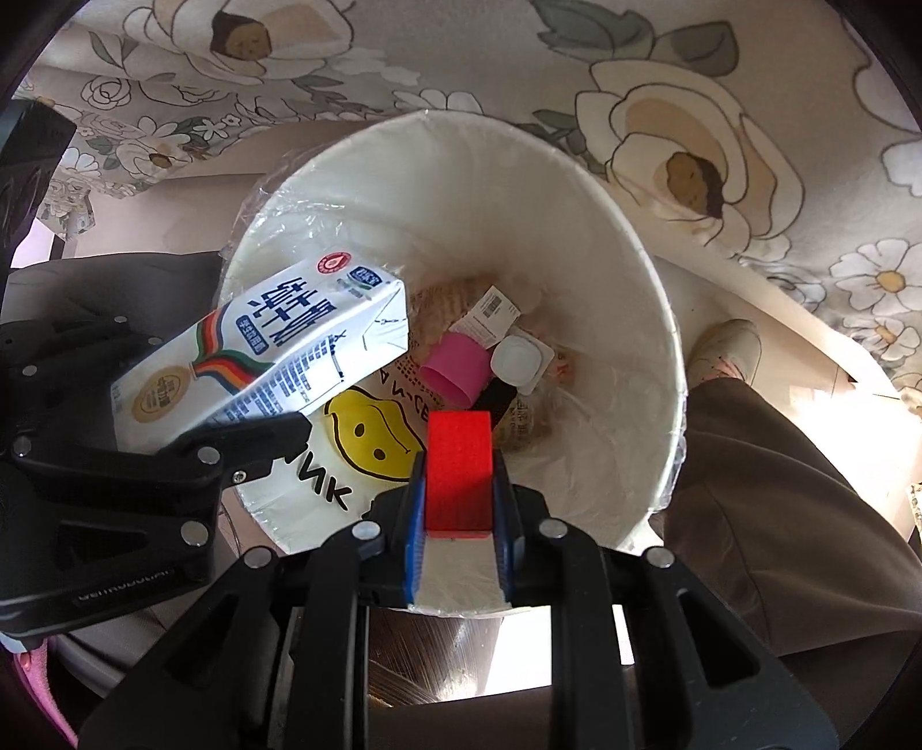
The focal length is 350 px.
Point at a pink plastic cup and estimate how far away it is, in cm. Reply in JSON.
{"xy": [454, 369], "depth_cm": 35.2}
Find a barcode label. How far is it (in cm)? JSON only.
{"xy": [488, 312], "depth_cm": 34.9}
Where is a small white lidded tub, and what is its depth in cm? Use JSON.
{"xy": [518, 358], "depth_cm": 34.0}
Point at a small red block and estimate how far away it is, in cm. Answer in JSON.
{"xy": [457, 461], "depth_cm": 10.6}
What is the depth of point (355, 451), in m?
0.263
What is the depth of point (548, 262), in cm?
22.7
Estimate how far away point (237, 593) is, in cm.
5.3
